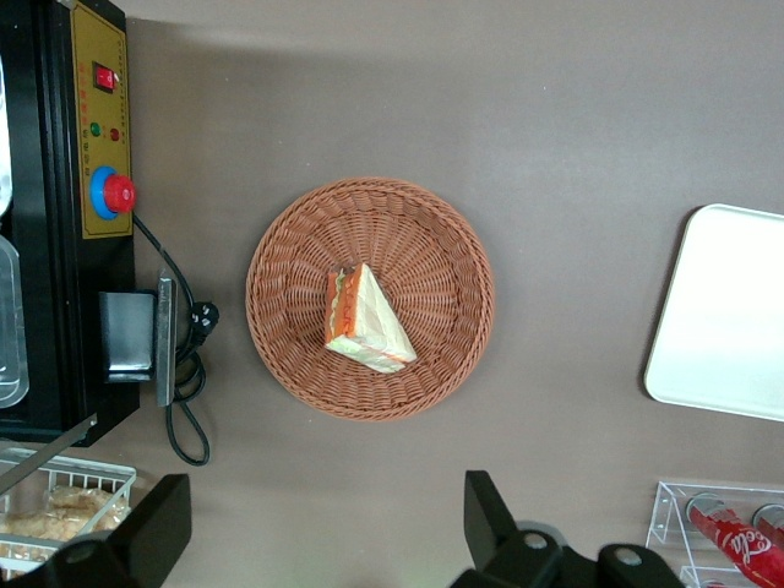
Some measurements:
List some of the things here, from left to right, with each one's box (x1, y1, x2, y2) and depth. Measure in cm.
- black machine: [0, 0, 140, 445], 46.3 cm
- white wire basket: [0, 447, 136, 579], 52.9 cm
- packaged bread: [0, 486, 130, 562], 59.9 cm
- round wicker basket: [246, 178, 494, 421], 59.2 cm
- wrapped sandwich: [325, 263, 417, 374], 49.9 cm
- white tray: [644, 205, 784, 420], 62.6 cm
- clear plastic bin: [646, 481, 784, 588], 68.3 cm
- red soda can: [685, 494, 784, 588], 57.3 cm

